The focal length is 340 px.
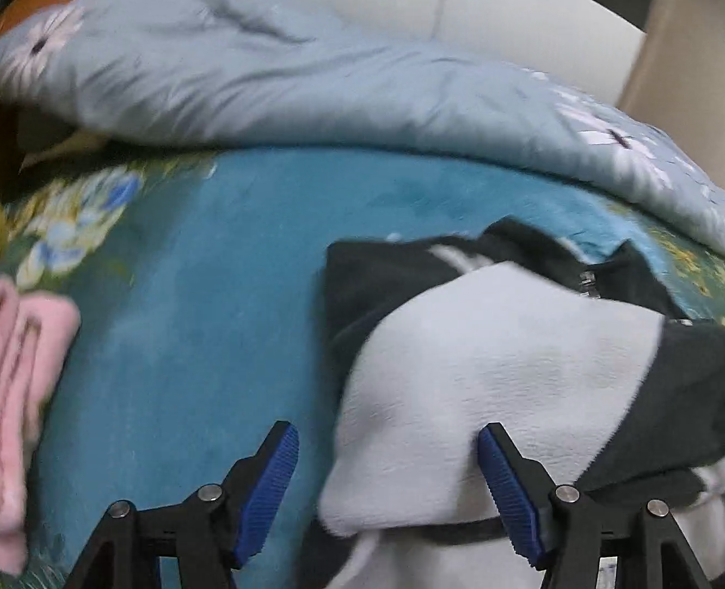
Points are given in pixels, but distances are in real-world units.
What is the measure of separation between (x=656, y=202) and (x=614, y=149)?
0.359ft

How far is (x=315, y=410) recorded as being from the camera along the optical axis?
0.633 ft

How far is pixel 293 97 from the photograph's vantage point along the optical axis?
370 mm

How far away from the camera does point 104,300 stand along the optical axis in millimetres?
233

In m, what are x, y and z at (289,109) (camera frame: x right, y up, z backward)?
(-0.092, 0.230, -0.360)

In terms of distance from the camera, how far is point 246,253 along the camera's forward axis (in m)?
0.273

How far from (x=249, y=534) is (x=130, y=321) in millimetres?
228

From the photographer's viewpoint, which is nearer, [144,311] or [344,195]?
[144,311]

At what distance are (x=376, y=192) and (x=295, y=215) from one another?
92 mm

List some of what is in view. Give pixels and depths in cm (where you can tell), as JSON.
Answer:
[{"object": "black-and-white fleece jacket", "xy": [492, 367]}, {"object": "teal floral blanket", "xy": [205, 336], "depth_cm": 22.0}, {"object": "light-blue flowered duvet", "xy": [292, 79], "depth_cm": 39.7}]

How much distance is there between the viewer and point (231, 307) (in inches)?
9.32

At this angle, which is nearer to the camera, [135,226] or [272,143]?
[135,226]

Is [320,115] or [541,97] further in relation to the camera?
[541,97]

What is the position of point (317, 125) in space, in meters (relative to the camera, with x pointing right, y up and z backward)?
(-0.056, 0.205, -0.362)

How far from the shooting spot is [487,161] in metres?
0.402

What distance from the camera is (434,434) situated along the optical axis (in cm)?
11.4

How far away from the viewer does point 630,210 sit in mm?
398

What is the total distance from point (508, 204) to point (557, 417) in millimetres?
302
